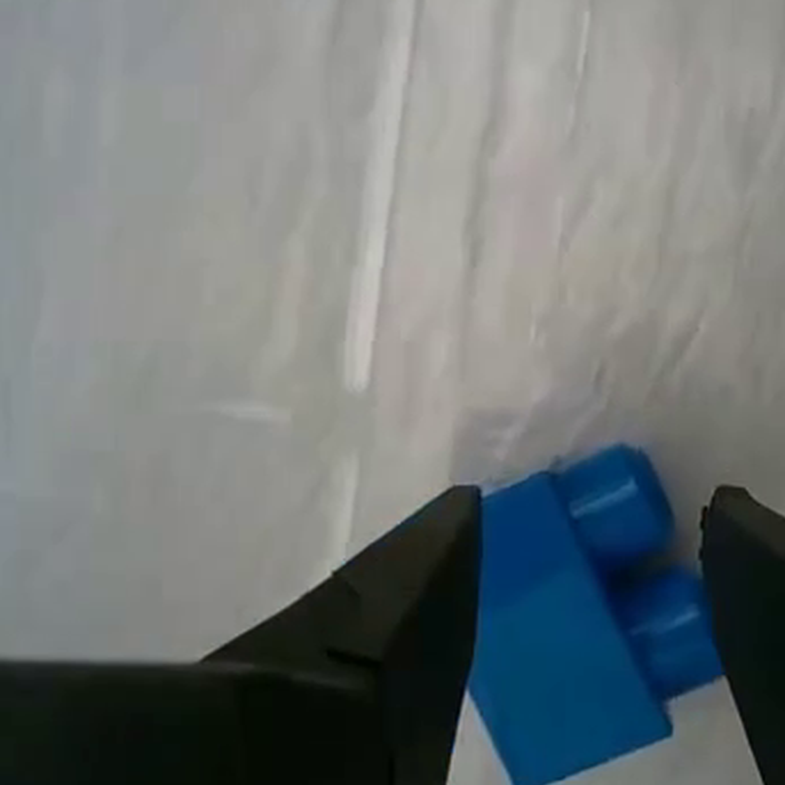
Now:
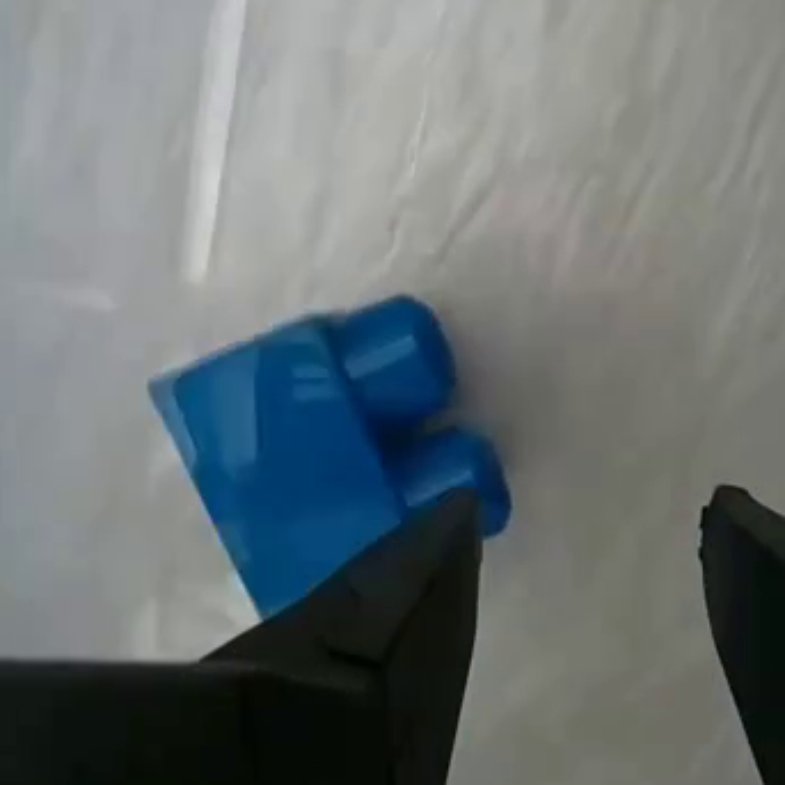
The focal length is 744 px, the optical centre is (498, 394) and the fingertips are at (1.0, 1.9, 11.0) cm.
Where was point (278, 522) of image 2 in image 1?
[520, 682]
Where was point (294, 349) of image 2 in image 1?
[523, 498]
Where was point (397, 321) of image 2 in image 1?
[614, 467]
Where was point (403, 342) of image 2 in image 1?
[624, 485]
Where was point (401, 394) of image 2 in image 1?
[623, 533]
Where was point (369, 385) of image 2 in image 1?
[593, 526]
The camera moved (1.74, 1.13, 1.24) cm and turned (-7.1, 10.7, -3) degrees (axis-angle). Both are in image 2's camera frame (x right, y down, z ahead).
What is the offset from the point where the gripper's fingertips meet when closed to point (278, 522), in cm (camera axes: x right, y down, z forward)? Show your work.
In image 1: (520, 682)
Lens distortion: small
With the camera's turn undone = (520, 682) rotated by (7.1, -10.7, 3) degrees = (369, 580)
Parallax in x = 369 - 278 = 91 px
Pixels from centre = 369 - 498 = -129 px
Depth = (focal length * move right - pixels from centre * move ahead) / parallax = (744 * 1.74 - (-129) * 1.24) / 91 = (1294.56 - (-159.96)) / 91 = 1454.52 / 91 = 16.0 cm
Right of the camera = (x - centre x) * depth / focal length = (278 - 498) * 16.0 / 744 = -4.7 cm
Down from the camera = (y - centre y) * depth / focal length = (522 - 394) * 16.0 / 744 = 2.8 cm
Offset = (right, down, depth) - fingertips = (-4.7, 2.8, 16.0) - (1.0, 1.9, 11.0) = (-5.7, 0.9, 5.0) cm
Between the fingers? no
